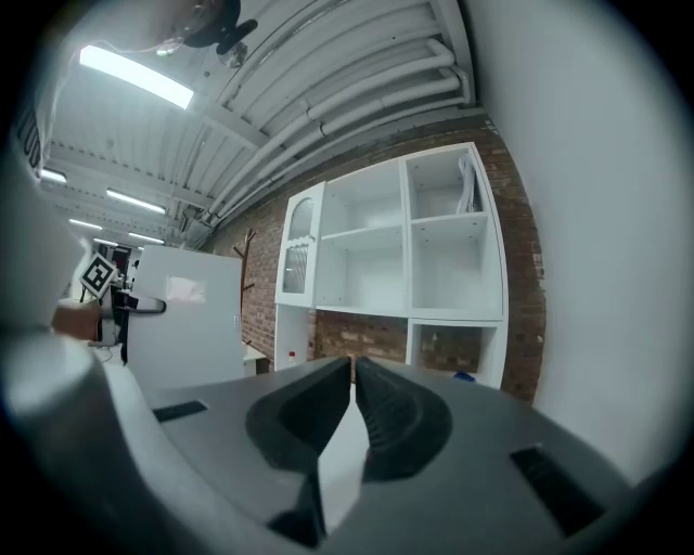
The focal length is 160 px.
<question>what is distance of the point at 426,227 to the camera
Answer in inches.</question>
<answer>21.6</answer>
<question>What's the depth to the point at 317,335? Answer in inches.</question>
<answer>42.5</answer>
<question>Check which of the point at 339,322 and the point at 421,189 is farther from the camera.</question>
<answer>point at 339,322</answer>
